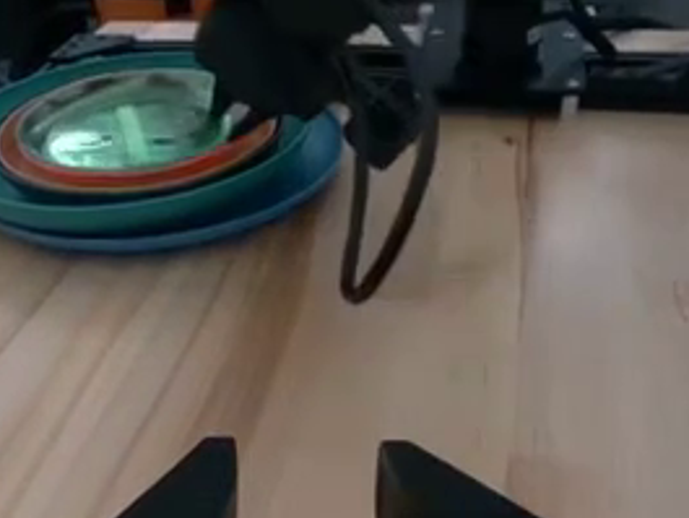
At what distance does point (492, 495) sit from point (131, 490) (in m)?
0.281

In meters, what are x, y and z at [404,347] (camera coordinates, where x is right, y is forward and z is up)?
(0.028, 0.421, -0.044)

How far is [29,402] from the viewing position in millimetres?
384

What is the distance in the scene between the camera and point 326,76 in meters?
0.450

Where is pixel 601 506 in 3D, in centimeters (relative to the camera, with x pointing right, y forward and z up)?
(10.0, 33.8, -9.8)

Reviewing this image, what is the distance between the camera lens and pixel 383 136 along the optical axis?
0.458 metres

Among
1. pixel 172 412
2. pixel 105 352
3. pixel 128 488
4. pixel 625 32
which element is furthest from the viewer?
pixel 625 32

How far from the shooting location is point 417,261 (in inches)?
19.22

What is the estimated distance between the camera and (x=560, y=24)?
71.0cm

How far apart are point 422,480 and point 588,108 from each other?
0.612 m

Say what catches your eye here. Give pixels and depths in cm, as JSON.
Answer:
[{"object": "wide blue plate", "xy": [146, 243], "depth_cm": 47.7}]

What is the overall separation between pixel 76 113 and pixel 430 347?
0.313m

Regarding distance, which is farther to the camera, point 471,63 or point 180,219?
point 471,63

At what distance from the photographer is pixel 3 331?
1.418ft

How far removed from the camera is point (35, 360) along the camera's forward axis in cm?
41.1

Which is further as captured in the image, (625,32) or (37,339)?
(625,32)

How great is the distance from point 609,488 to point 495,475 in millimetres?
45

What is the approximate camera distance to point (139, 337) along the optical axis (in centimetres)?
42.9
